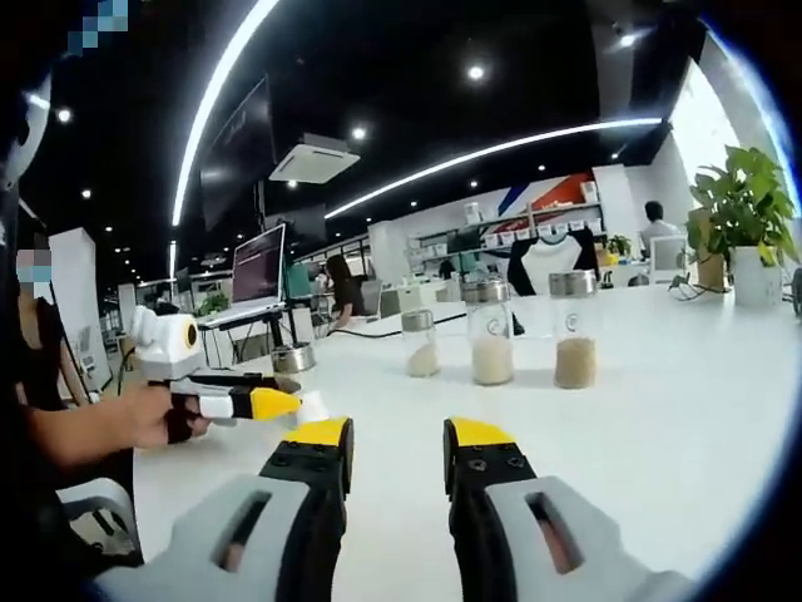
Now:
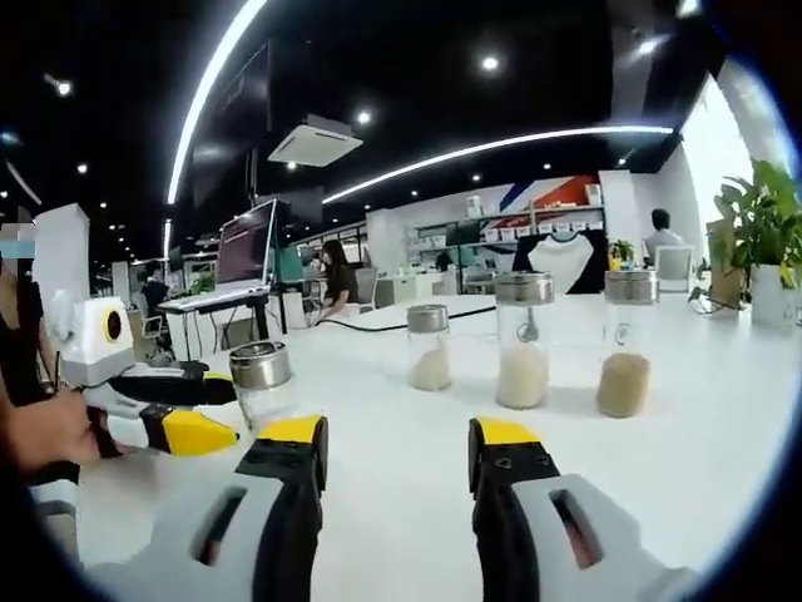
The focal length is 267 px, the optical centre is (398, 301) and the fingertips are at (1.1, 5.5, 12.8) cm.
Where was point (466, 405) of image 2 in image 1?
[450, 386]
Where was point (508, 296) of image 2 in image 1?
[473, 299]
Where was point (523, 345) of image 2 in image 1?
[492, 337]
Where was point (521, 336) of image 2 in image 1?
[492, 330]
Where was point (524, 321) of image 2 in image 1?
[492, 318]
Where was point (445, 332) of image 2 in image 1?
[431, 330]
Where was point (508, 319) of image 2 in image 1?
[476, 317]
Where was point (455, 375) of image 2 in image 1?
[441, 364]
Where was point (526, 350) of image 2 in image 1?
[493, 341]
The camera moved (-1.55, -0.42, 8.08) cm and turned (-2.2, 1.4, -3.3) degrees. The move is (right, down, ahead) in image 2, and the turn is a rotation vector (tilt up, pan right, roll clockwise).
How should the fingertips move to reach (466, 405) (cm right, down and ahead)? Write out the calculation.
In image 1: (450, 386)
Lens distortion: too large to triangulate
Depth by eye ~ 23.9 cm
Right of the camera ~ 6.7 cm
Down from the camera ~ 10.1 cm
Offset = (right, down, depth) - fingertips = (6.7, 10.1, 23.9) - (1.1, 5.5, 12.8) = (5.6, 4.6, 11.1) cm
If I closed now, would that point be between the fingertips? no
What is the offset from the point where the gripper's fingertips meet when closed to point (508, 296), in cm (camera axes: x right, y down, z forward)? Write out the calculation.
In image 1: (473, 299)
Lens distortion: too large to triangulate
Depth by eye ~ 21.1 cm
Right of the camera ~ 9.3 cm
Down from the camera ~ -0.4 cm
Offset = (right, down, depth) - fingertips = (9.3, -0.4, 21.1) - (1.1, 5.5, 12.8) = (8.2, -5.9, 8.3) cm
If I closed now, would that point be between the fingertips? no
